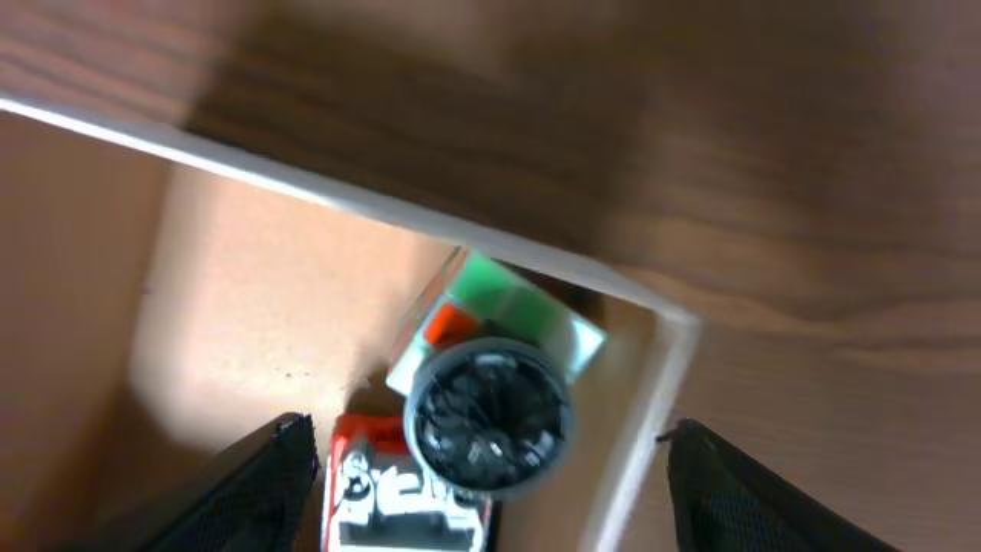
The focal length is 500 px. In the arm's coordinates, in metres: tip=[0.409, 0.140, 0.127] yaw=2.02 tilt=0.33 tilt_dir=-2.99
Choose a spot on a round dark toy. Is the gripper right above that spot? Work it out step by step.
Round dark toy: at (489, 417)
Spot straight below the gripper: (469, 371)
Offset right in the picture ~ 0.006 m
Offset up in the picture ~ -0.015 m
Picture right, in the arm's axes = (cos(yaw), sin(yaw)) = (cos(2.02), sin(2.02)) = (-0.434, 0.901)
Picture up, in the arm's axes = (-sin(yaw), cos(yaw)) = (-0.901, -0.434)
Move = offset right * picture right + offset up * picture up = 0.006 * (-0.434, 0.901) + (-0.015) * (-0.901, -0.434) = (0.011, 0.012) m
Goal = tip + move = (0.409, 0.140) + (0.011, 0.012) = (0.420, 0.152) m
Length of the move = sqrt(0.011**2 + 0.012**2) = 0.016 m
Lined up (within 0.02 m)? 0.016 < 0.02, so yes
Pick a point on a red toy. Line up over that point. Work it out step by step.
Red toy: at (402, 494)
Spot straight below the gripper: (469, 371)
Offset right in the picture ~ -0.023 m
Offset up in the picture ~ -0.054 m
Picture right, in the arm's axes = (cos(yaw), sin(yaw)) = (cos(2.02), sin(2.02)) = (-0.434, 0.901)
Picture up, in the arm's axes = (-sin(yaw), cos(yaw)) = (-0.901, -0.434)
Move = offset right * picture right + offset up * picture up = -0.023 * (-0.434, 0.901) + (-0.054) * (-0.901, -0.434) = (0.059, 0.003) m
Goal = tip + move = (0.409, 0.140) + (0.059, 0.003) = (0.468, 0.143) m
Length of the move = sqrt(0.059**2 + 0.003**2) = 0.059 m
Already lined up (within 0.02 m)? 0.059 >= 0.02, so no
